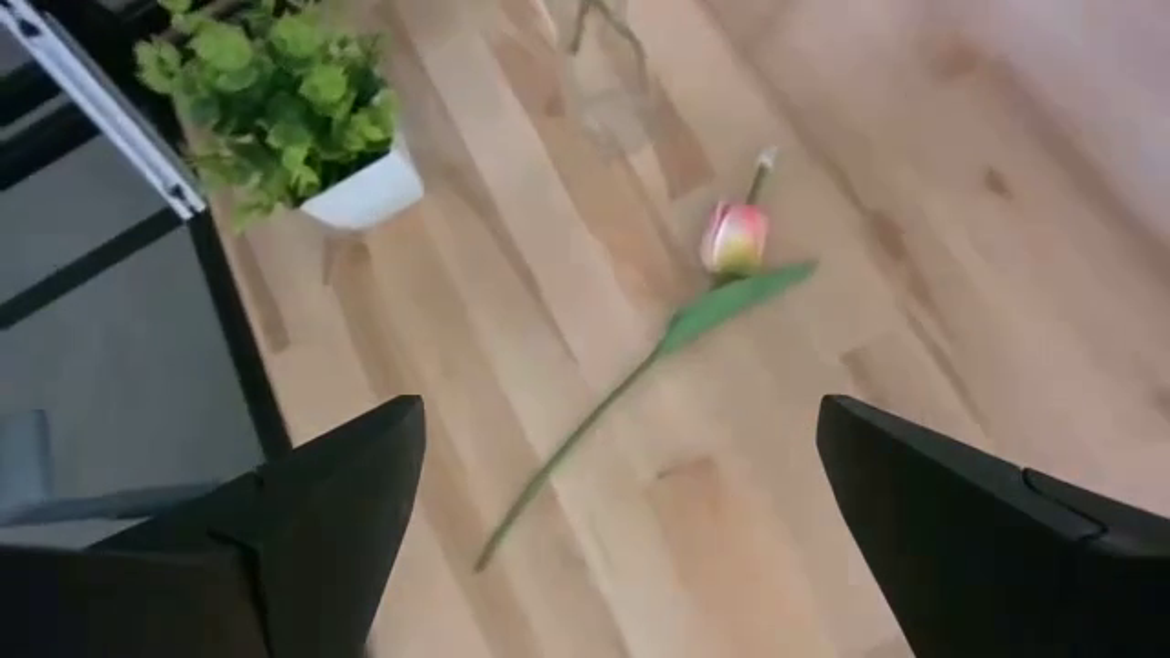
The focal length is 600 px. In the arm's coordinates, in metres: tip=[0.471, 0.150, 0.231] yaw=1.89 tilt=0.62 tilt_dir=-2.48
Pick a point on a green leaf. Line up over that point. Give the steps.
Green leaf: pixel (733, 298)
Where the gripper would land: (700, 445)
Offset right in the picture ≈ 0.023 m
Offset up in the picture ≈ 0.083 m
Picture right, in the arm's axes = (cos(yaw), sin(yaw)) = (cos(1.89), sin(1.89)) = (-0.314, 0.949)
Picture up, in the arm's axes = (-sin(yaw), cos(yaw)) = (-0.949, -0.314)
Move = offset right × picture right + offset up × picture up = 0.023 × (-0.314, 0.949) + 0.083 × (-0.949, -0.314) = (-0.086, -0.004) m
Goal = tip + move = (0.471, 0.150) + (-0.086, -0.004) = (0.385, 0.146) m
Length of the move = √((-0.086)² + (-0.004)²) = 0.086 m
Lined up before the move (within 0.02 m)? 0.086 ≥ 0.02, so no
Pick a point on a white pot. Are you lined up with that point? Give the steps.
White pot: pixel (379, 191)
Where the gripper would land: (700, 445)
Offset right in the picture ≈ -0.181 m
Offset up in the picture ≈ 0.150 m
Picture right, in the arm's axes = (cos(yaw), sin(yaw)) = (cos(1.89), sin(1.89)) = (-0.314, 0.949)
Picture up, in the arm's axes = (-sin(yaw), cos(yaw)) = (-0.949, -0.314)
Move = offset right × picture right + offset up × picture up = -0.181 × (-0.314, 0.949) + 0.150 × (-0.949, -0.314) = (-0.086, -0.219) m
Goal = tip + move = (0.471, 0.150) + (-0.086, -0.219) = (0.385, -0.069) m
Length of the move = √((-0.086)² + (-0.219)²) = 0.235 m
Lined up (within 0.02 m)? 0.235 ≥ 0.02, so no
